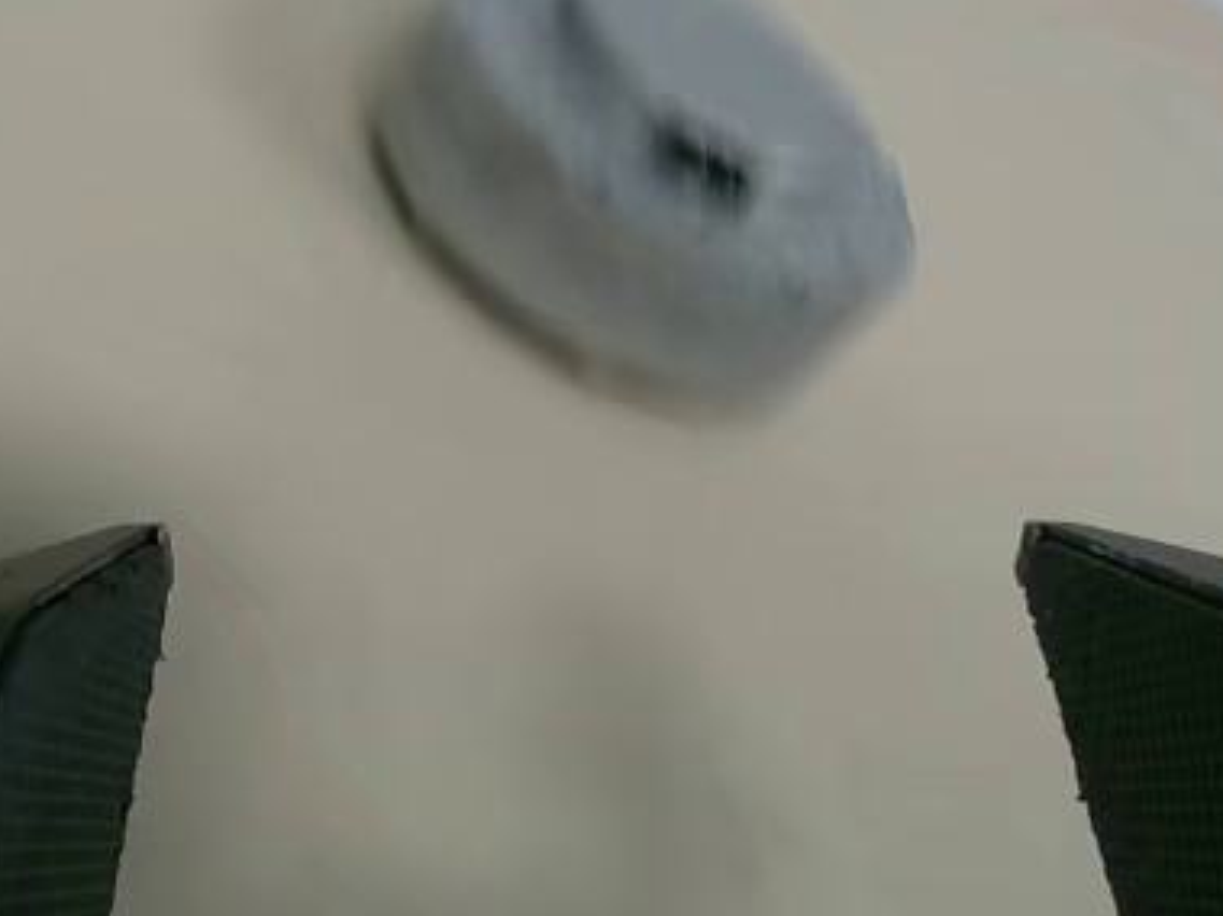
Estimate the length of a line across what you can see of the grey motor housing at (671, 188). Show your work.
Physical size ≈ 7.4 cm
Opposite edges: (438, 1), (841, 324)
Size in the image = √((841 - 438)² + (324 - 1)²) = 516 px
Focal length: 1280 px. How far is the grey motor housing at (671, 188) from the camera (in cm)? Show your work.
Distance from the camera = focal length · physical size / size in the image = 1280 · 7.4 / 516 = 18.4 cm
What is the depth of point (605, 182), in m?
0.168
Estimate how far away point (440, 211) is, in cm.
18.5
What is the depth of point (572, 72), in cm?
17.8
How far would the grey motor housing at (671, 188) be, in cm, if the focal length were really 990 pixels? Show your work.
Distance from the camera = focal length · physical size / size in the image = 990 · 7.4 / 516 = 14.2 cm
